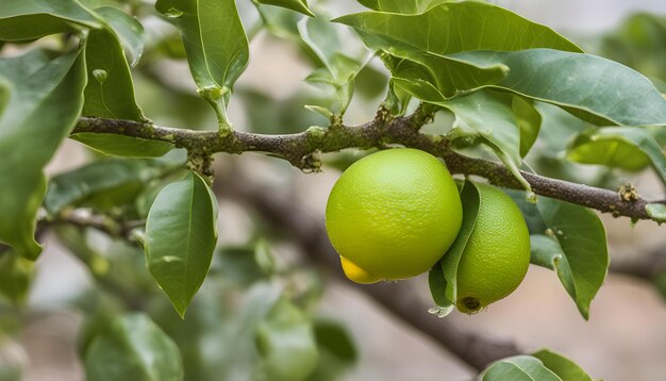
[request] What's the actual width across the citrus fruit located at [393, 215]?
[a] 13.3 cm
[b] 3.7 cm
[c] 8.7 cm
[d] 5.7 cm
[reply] d
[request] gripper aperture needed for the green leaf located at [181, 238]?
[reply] 2.9 cm
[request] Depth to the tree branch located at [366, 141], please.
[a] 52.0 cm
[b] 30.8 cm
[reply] a
